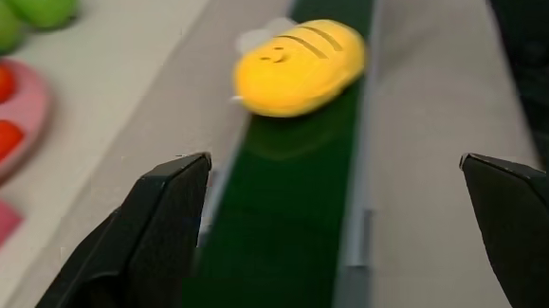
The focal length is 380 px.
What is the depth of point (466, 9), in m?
0.492
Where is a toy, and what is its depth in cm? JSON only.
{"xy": [285, 79], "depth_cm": 23.3}
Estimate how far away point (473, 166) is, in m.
0.099
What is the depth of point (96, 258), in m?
0.060
